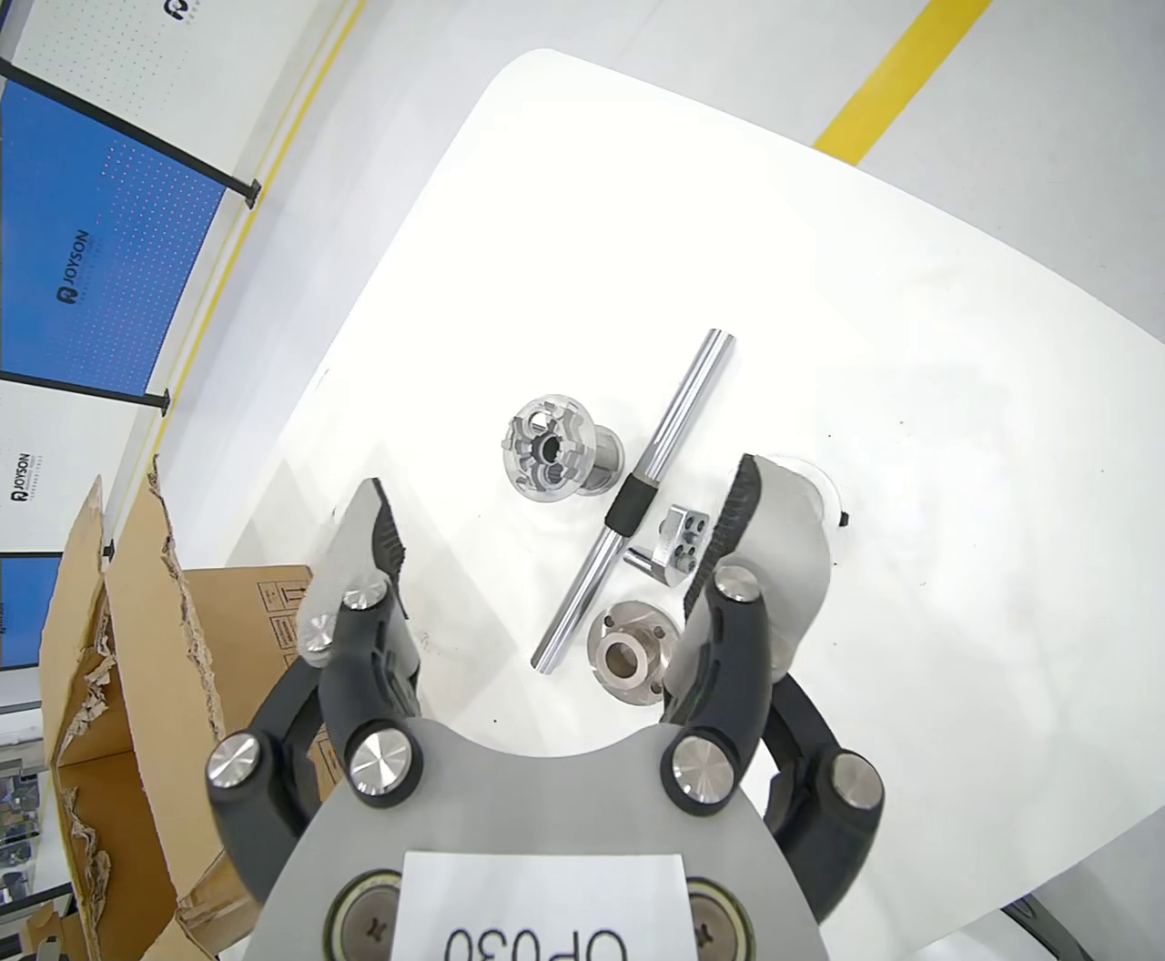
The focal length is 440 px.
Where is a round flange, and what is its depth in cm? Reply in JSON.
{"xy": [633, 639], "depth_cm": 22.7}
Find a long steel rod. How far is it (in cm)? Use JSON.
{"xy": [697, 381], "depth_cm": 23.0}
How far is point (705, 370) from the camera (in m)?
0.229
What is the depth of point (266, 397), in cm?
192.6
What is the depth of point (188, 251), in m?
2.313
